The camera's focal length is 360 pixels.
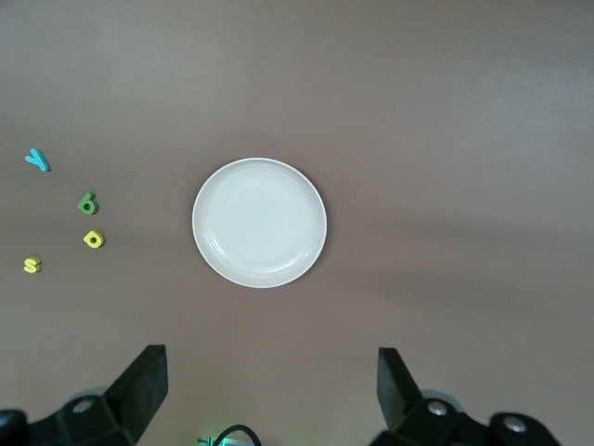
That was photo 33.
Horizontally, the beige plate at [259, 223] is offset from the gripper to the left.
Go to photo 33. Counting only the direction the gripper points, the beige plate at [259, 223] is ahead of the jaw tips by 390 mm.
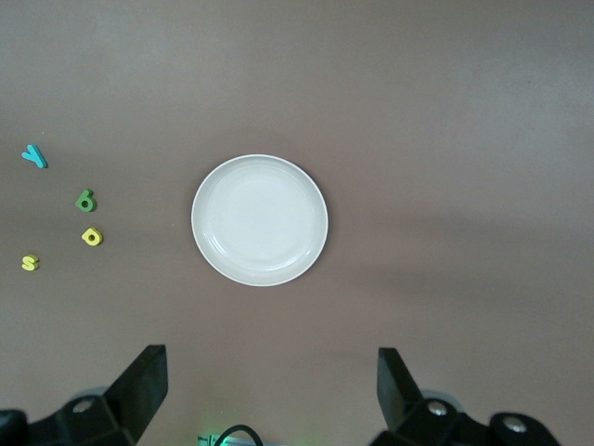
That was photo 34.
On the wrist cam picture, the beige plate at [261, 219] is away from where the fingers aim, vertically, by 23 mm up.
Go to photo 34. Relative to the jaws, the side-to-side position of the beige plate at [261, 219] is 43 mm left.
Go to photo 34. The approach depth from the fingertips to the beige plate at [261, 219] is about 382 mm.
